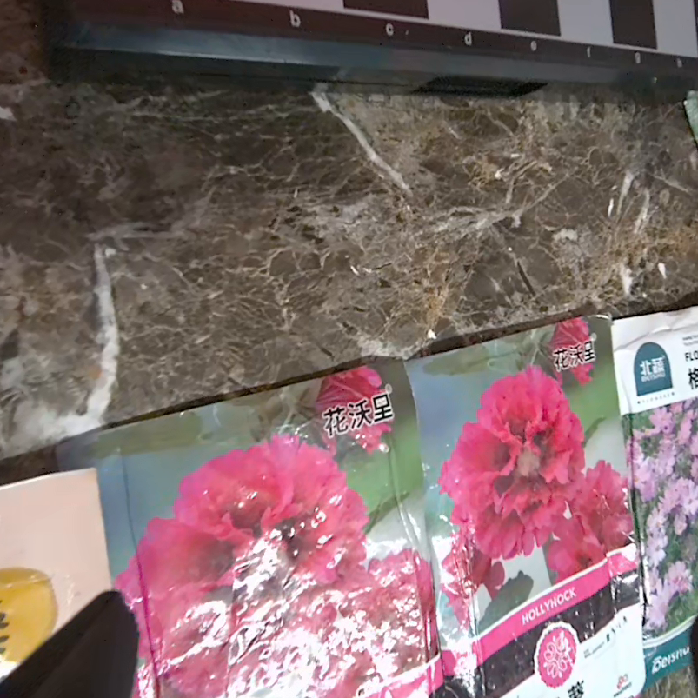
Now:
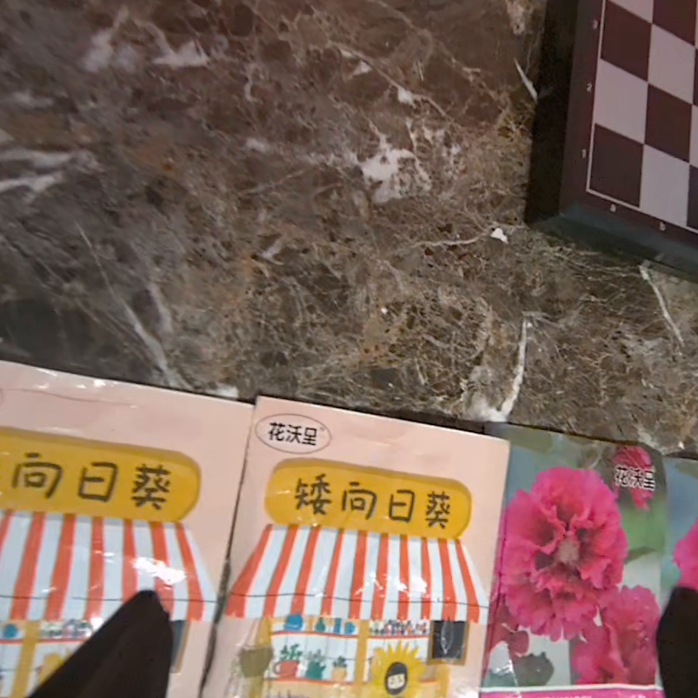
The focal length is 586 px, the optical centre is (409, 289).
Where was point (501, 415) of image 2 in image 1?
[89, 419]
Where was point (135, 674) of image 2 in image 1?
on the gripper
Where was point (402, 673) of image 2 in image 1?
out of view
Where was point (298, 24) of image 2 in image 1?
out of view
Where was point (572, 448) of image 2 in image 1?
[242, 418]
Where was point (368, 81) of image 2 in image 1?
out of view
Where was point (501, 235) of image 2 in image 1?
out of view
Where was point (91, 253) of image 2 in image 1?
out of view
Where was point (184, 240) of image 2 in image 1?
out of view
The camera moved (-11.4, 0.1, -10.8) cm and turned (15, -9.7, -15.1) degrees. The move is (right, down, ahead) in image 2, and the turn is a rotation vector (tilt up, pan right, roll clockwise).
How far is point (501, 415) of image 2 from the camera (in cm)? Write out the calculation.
Same point in image 1: (89, 419)
Lens distortion: small, but non-square pixels can throw off triangulation
Depth ≈ 27.1 cm
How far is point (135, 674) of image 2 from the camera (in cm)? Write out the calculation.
Same point in image 1: it moves with the camera, so can't triangulate
Depth ≈ 8.4 cm
